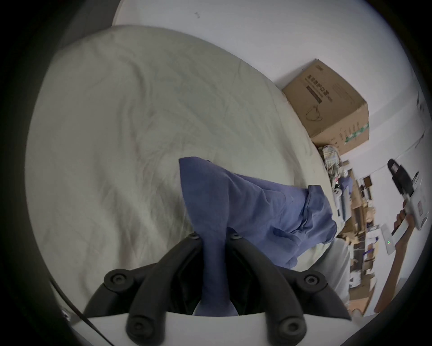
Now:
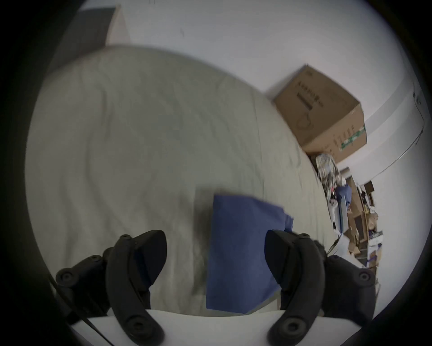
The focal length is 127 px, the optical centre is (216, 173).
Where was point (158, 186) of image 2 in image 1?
[224, 166]
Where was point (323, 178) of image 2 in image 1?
[329, 168]
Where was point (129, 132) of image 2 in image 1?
[180, 110]
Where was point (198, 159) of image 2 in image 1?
[247, 142]
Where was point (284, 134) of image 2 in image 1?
[297, 124]
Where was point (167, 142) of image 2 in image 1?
[220, 123]
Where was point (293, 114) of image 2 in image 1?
[302, 105]
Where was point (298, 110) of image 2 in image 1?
[308, 102]
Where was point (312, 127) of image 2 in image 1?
[321, 119]
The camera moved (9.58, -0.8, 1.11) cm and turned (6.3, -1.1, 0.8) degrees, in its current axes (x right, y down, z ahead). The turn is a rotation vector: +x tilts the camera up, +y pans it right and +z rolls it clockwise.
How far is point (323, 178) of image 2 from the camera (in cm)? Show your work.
Same point in image 1: (329, 168)
Lens distortion: too large to triangulate
Depth ~ 59.1 cm
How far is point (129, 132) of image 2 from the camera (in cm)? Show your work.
Same point in image 1: (180, 110)
Lens distortion: too large to triangulate
Depth ~ 17.7 cm
